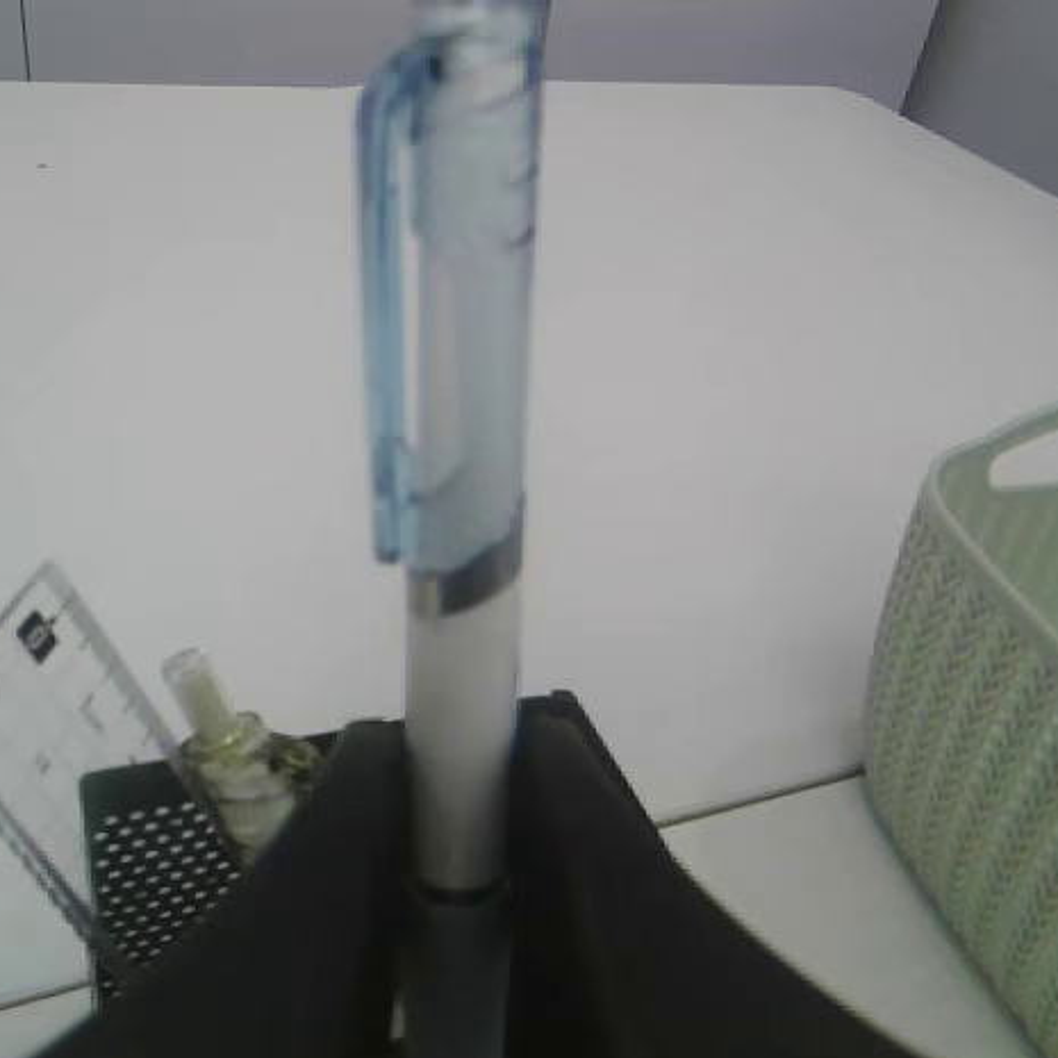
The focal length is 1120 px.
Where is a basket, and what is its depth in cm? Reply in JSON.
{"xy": [1050, 685], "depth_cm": 21.8}
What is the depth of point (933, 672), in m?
0.253
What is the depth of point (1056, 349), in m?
0.539
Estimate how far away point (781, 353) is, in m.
0.501
